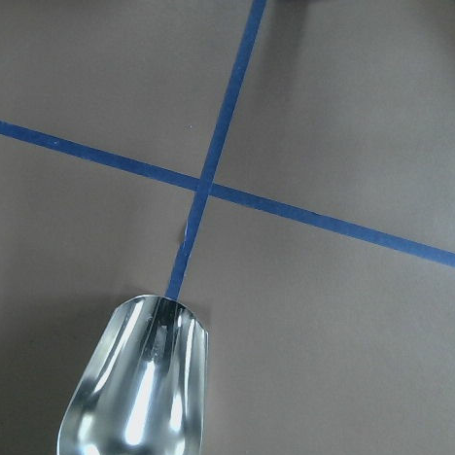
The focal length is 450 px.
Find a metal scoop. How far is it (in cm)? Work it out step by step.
Location: (134, 412)
Edges: (81, 379), (204, 385)
Size in pixels = sqrt((204 - 81)^2 + (385 - 379)^2) = 123 px
Real size: about 8.9 cm
Depth = focal length * real size / size in pixels = 450 * 8.9 / 123 = 32.6 cm
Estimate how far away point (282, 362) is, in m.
0.343
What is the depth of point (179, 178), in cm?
34.3
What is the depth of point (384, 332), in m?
0.343
